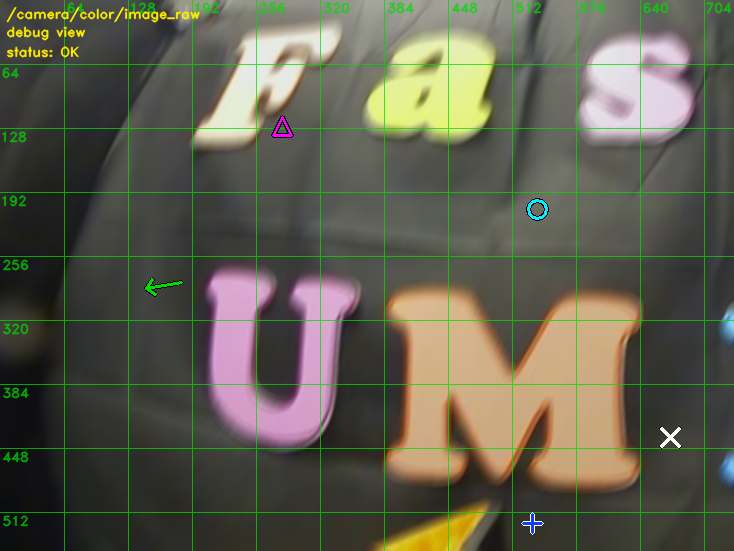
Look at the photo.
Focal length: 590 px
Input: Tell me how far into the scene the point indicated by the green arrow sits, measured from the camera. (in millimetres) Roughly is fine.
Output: 1004 mm
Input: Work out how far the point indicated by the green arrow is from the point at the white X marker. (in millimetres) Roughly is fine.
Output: 884 mm
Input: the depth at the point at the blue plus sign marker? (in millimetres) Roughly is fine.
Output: 691 mm
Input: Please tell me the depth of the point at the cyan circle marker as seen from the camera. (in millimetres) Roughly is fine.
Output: 818 mm
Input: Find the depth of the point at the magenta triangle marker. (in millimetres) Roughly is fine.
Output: 999 mm
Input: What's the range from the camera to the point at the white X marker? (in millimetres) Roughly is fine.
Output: 660 mm
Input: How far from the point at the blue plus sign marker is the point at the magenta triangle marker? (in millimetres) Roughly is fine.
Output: 799 mm
